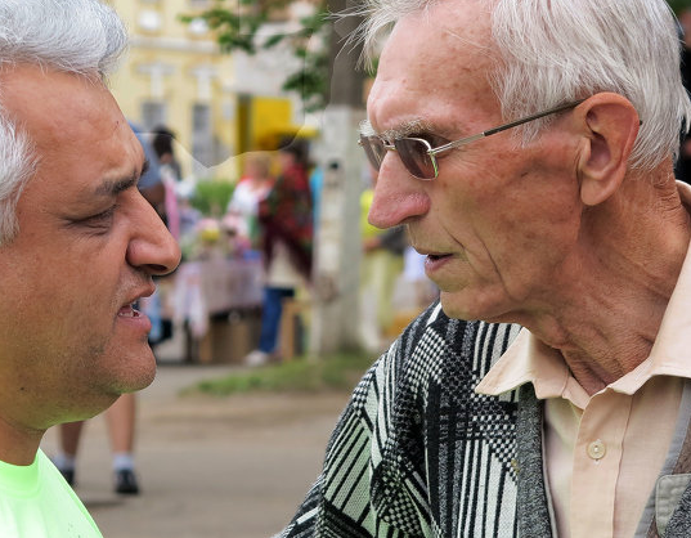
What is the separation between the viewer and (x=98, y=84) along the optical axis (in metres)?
1.84

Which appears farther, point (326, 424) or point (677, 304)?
point (326, 424)

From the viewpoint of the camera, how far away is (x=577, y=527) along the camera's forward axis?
2.10m

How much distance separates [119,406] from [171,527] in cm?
74

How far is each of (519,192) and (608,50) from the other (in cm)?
20

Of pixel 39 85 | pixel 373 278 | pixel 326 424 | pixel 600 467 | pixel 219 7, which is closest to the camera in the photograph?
pixel 39 85

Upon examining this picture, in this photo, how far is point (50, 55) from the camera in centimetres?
178

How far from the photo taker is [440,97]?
7.05 feet

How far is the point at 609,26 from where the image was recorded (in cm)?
215

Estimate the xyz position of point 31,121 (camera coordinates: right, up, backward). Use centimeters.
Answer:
(-31, 15, -175)

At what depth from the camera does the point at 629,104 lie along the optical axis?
2142mm

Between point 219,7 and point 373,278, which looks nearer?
point 373,278

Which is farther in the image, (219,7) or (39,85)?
(219,7)

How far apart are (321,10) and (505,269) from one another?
16529 millimetres

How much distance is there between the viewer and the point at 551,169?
2.16m

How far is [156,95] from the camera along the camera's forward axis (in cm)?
3462

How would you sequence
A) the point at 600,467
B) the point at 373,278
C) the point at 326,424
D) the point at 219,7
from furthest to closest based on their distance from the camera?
the point at 219,7, the point at 373,278, the point at 326,424, the point at 600,467

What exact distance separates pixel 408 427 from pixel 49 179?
2.31ft

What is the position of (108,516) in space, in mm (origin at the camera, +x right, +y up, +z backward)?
(-1057, -1108, -7900)

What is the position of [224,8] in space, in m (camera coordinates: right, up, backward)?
(-1.36, 2.92, -19.93)

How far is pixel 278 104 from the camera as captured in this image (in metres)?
37.6

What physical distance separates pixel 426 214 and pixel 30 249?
1.95 ft

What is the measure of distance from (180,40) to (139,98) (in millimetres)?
1641
